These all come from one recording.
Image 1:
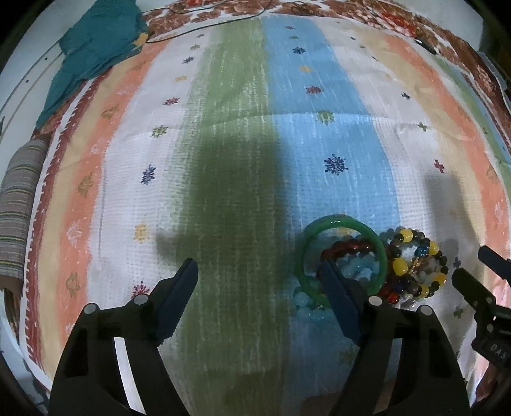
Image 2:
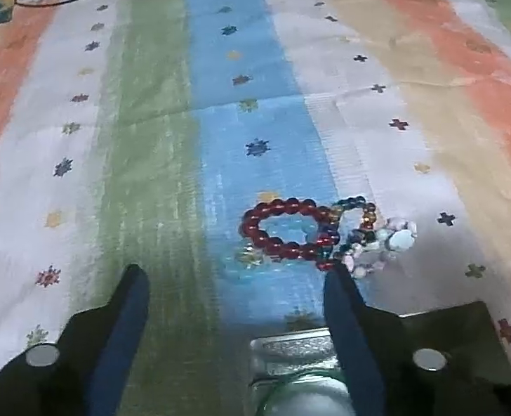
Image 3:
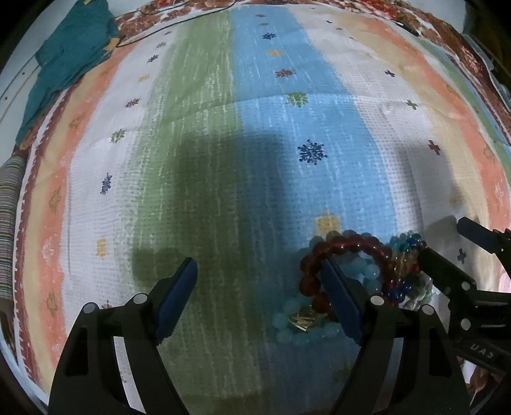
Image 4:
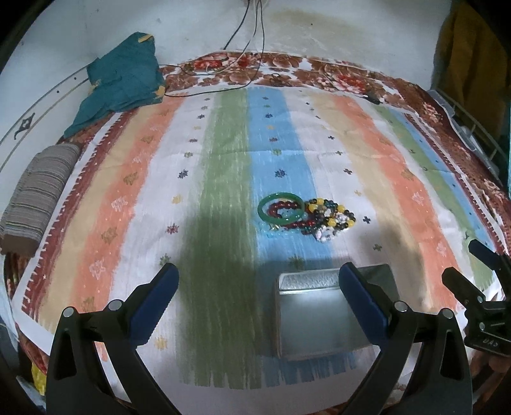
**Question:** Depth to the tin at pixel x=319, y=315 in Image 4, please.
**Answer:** Roughly 217 millimeters.

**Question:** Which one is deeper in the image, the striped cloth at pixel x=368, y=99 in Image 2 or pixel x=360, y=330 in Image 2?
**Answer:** The striped cloth at pixel x=368, y=99 in Image 2.

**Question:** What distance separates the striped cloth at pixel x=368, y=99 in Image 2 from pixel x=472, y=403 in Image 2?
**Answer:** Roughly 403 millimeters.

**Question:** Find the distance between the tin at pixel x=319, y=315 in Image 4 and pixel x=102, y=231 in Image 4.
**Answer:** Roughly 379 millimeters.

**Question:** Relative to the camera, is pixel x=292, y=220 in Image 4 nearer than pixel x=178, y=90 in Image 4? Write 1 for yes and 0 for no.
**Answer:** 1

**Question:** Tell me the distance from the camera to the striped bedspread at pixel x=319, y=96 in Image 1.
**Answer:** Roughly 200 millimeters.

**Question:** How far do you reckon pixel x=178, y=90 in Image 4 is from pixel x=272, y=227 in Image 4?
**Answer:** Roughly 688 millimeters.

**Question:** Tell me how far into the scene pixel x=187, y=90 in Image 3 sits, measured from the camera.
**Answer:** Roughly 176 millimeters.

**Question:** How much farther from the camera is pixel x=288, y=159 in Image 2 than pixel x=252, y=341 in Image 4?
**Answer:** 192 millimeters.

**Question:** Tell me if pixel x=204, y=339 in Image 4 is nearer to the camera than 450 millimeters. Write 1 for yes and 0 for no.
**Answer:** 1

